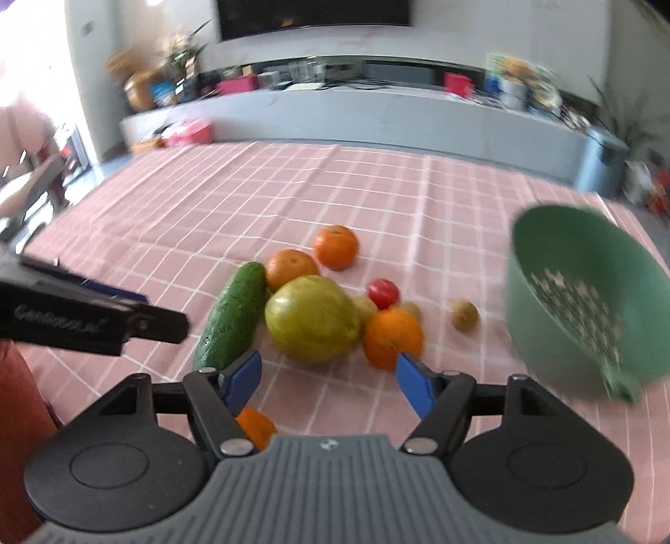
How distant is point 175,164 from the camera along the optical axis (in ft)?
1.81

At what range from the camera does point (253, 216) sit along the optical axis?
1.245 feet

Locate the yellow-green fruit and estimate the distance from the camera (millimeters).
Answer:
(312, 318), 194 millimeters

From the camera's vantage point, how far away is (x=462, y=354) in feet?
0.73

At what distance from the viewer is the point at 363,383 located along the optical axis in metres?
0.21

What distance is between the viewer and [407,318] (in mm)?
207

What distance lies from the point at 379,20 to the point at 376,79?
39.9cm

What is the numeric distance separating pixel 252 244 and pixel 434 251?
193 millimetres

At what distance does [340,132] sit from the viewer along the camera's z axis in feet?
5.18

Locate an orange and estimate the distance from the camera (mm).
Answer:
(392, 339), 199 mm

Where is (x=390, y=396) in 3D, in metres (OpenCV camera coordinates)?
(0.041, 0.079, 0.205)

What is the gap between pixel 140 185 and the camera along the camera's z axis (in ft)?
1.65

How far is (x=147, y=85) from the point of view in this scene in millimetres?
1634

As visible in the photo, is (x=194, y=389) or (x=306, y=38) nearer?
(x=194, y=389)

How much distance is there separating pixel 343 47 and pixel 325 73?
0.651 ft

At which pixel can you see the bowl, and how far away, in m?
[586,301], 0.241 m

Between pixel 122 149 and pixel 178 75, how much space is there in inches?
38.79

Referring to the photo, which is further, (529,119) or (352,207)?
(529,119)

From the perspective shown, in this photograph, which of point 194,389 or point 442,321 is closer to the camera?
point 194,389

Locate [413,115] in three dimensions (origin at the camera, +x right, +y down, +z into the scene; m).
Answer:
(0.422, -0.850, 1.391)
